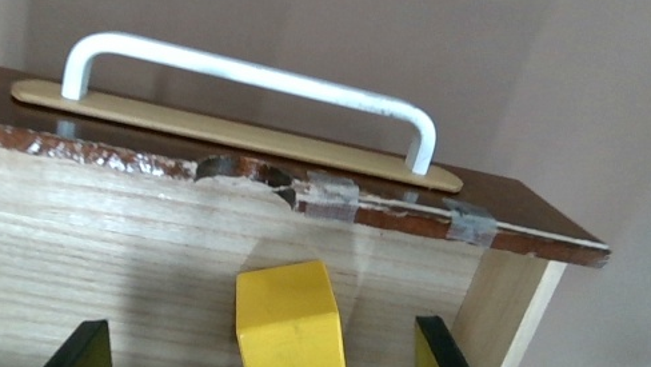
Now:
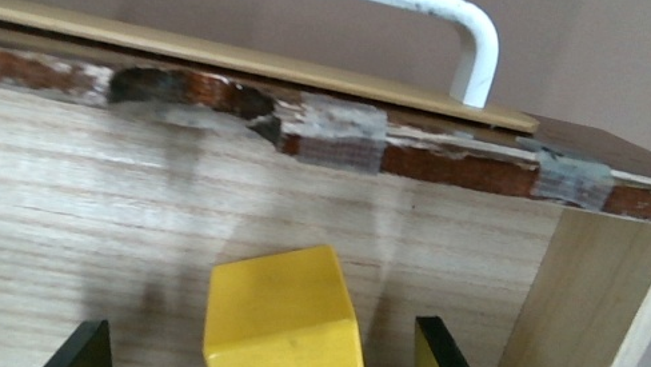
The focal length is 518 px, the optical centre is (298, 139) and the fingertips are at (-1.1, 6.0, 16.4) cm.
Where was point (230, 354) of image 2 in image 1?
[253, 334]
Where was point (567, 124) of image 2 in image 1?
[492, 178]
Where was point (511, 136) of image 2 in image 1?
[441, 196]
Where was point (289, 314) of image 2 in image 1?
[293, 308]
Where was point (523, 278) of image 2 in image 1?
[461, 285]
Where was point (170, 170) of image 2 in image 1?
[210, 206]
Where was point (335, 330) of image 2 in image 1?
[324, 319]
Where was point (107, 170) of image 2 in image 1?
[166, 206]
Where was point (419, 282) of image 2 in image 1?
[385, 287]
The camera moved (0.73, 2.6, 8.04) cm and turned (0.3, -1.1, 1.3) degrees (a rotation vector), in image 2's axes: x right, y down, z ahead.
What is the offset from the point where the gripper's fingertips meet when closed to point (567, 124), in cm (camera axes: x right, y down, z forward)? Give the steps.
Same point in image 1: (492, 178)
Lens distortion: small
Corrected for the turn = (492, 178) rotated by (-0.3, 1.1, -1.3) degrees = (504, 176)
Disparity in x = 504 − 567 = -63 px
Pixels from centre = 504 − 298 = 206 px
Depth = (focal length × move right − pixels from centre × move ahead) / disparity = (518 × 0.73 − 206 × 8.04) / (-63) = (378.14 − 1656.24) / (-63) = -1278.1 / (-63) = 20.3 cm
Right of the camera ≈ 10.7 cm
Down from the camera ≈ -0.6 cm
Offset = (right, down, depth) − fingertips = (10.7, -0.6, 20.3) − (-1.1, 6.0, 16.4) = (11.8, -6.6, 3.9) cm
If I closed now, would that point be between the fingertips? no
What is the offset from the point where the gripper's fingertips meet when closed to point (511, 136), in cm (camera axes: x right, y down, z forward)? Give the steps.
Same point in image 1: (441, 196)
Lens distortion: small
Corrected for the turn = (441, 196) rotated by (-0.3, 1.1, -1.3) degrees = (453, 196)
Disparity in y = 196 − 136 = 60 px
Pixels from centre = 196 − 139 = 57 px
Depth = (focal length × move down − pixels from centre × move ahead) / disparity = (518 × 2.6 − 57 × 8.04) / 60 = (1346.8 − 458.28) / 60 = 888.52 / 60 = 14.8 cm
Right of the camera = (x − centre x) × depth / focal length = (511 − 298) × 14.8 / 518 = 6.1 cm
Down from the camera = (y − centre y) × depth / focal length = (136 − 139) × 14.8 / 518 = -0.1 cm
Offset = (right, down, depth) − fingertips = (6.1, -0.1, 14.8) − (-1.1, 6.0, 16.4) = (7.2, -6.1, -1.6) cm
If I closed now, would that point be between the fingertips? no
